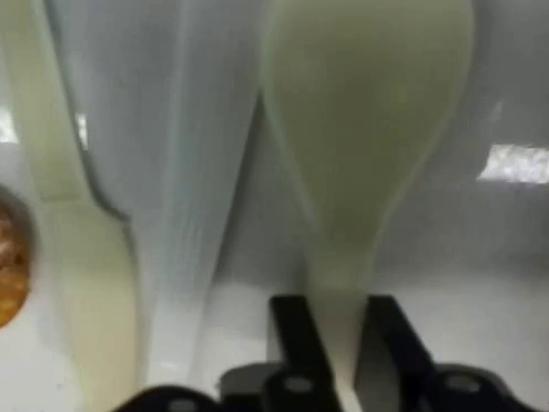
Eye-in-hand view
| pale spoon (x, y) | x=359, y=116 |
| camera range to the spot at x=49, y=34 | 6 in |
